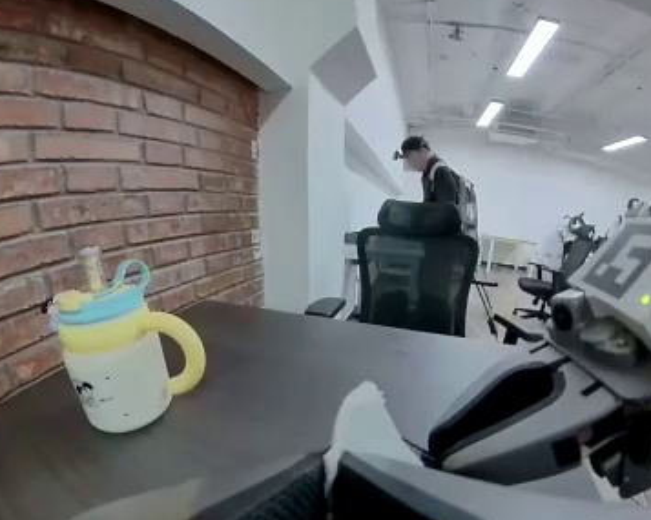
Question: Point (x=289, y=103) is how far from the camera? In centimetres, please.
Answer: 94.9

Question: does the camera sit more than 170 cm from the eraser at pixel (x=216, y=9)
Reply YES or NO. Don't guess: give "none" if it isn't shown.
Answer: none

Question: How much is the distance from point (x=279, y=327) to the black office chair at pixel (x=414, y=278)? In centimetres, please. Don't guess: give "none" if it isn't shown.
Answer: 76.9

